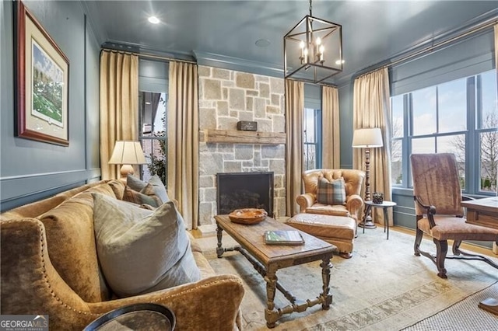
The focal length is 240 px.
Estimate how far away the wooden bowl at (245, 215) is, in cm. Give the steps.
Edges: (228, 216), (267, 216)
Real size ~ 36.9 cm
Size in the image = 267 - 228 = 39 px
Depth = focal length * real size / size in the image = 240 * 36.9 / 39 = 227.1 cm
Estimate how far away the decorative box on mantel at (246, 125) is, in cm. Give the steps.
Edges: (236, 125), (257, 126)
Real size ~ 34.9 cm
Size in the image = sqrt((257 - 236)**2 + (126 - 125)**2) = 21 px
Depth = focal length * real size / size in the image = 240 * 34.9 / 21 = 398.9 cm
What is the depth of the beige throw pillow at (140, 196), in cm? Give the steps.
Edges: (123, 191), (162, 204)
Real size ~ 30.7 cm
Size in the image = sqrt((162 - 123)**2 + (204 - 191)**2) = 41 px
Depth = focal length * real size / size in the image = 240 * 30.7 / 41 = 179.7 cm
